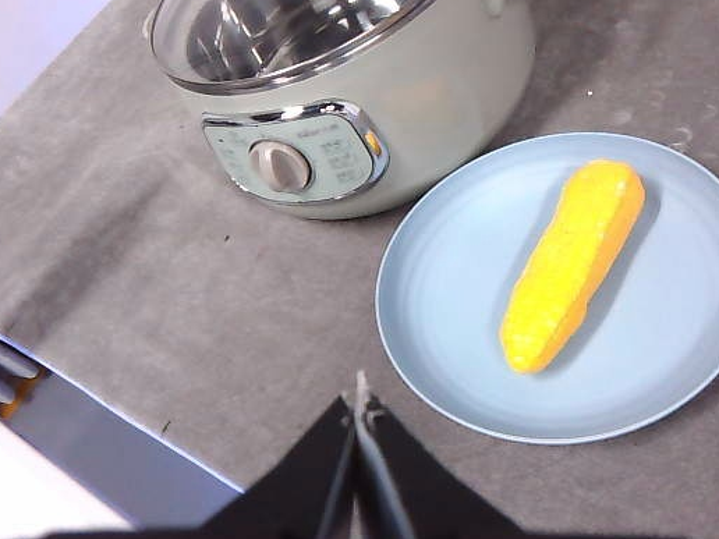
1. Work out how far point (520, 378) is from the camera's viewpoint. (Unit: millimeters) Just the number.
335
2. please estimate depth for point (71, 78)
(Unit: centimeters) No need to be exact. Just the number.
78
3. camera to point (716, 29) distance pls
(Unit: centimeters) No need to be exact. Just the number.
43
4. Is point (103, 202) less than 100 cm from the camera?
Yes
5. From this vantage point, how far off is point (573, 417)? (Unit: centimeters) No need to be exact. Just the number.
31
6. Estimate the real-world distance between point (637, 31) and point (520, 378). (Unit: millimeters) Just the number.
287
